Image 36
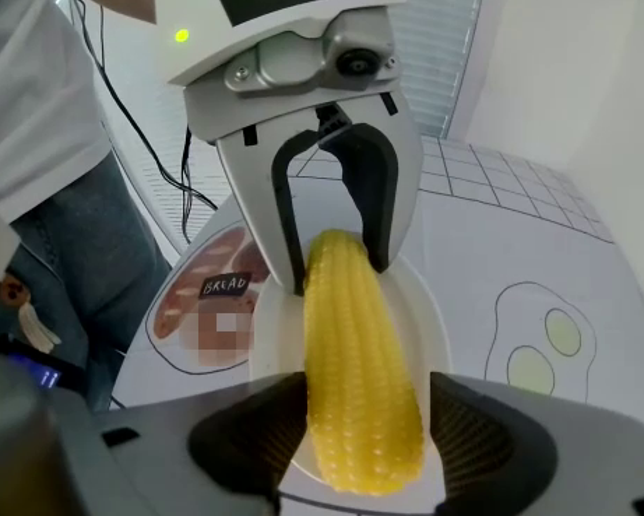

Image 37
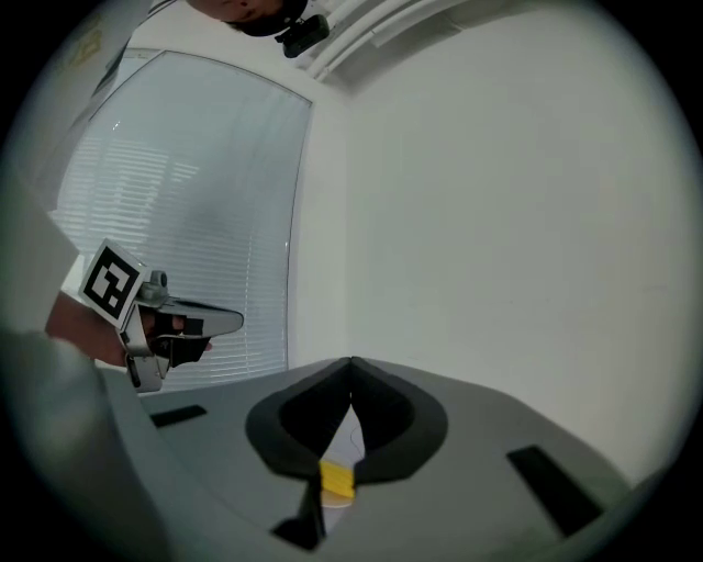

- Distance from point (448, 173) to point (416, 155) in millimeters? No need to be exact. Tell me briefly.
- Straight line: 172 mm.
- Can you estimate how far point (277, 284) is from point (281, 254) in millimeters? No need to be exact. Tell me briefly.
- 124 mm
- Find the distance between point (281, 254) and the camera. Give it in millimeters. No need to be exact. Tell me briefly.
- Around 628 mm.
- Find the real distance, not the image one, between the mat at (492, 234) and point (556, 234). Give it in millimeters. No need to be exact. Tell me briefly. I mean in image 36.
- Roughly 110 mm in a straight line.
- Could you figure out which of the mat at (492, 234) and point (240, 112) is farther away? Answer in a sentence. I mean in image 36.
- The mat at (492, 234) is deeper.
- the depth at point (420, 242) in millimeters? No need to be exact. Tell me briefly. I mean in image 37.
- Maybe 527 mm.
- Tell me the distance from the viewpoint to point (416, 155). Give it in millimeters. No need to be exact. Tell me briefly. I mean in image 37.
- Approximately 535 mm.
